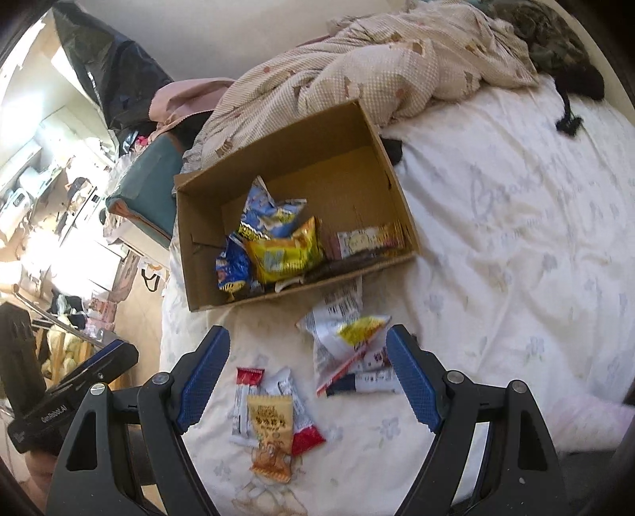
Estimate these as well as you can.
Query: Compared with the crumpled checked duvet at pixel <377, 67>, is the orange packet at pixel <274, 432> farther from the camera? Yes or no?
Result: no
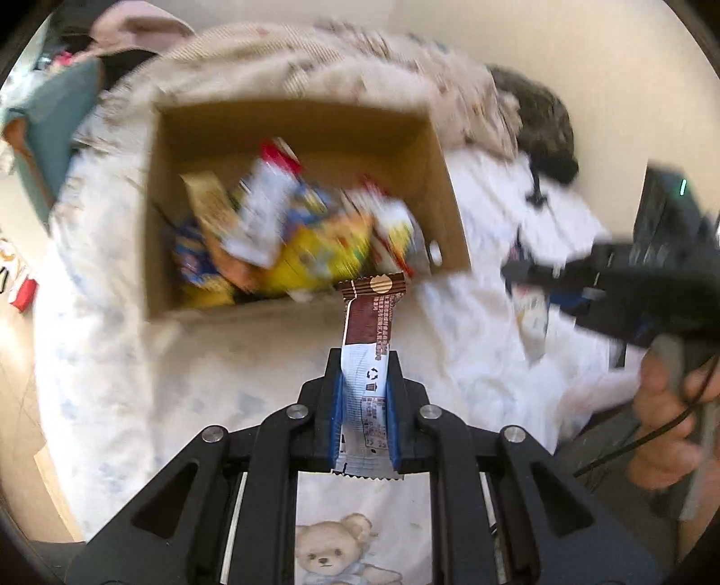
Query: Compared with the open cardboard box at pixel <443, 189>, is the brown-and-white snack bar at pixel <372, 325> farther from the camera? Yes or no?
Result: no
